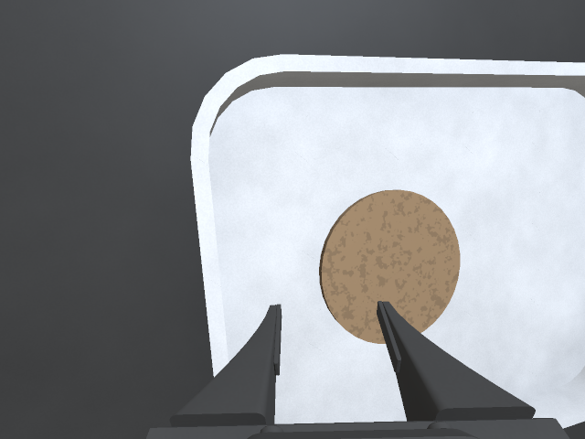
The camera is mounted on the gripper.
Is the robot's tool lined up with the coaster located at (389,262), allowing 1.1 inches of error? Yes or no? No
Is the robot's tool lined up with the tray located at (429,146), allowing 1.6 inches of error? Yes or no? No
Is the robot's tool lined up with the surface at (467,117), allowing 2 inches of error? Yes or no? No
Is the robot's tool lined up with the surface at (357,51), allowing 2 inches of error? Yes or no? No
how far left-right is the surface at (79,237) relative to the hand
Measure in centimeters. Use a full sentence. Laterally, the surface at (79,237) lies away from the gripper tips by 11.1 centimeters left.
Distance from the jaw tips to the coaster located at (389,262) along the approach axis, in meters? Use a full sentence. Along where the gripper points, the separation between its tips and the coaster located at (389,262) is 0.061 meters.
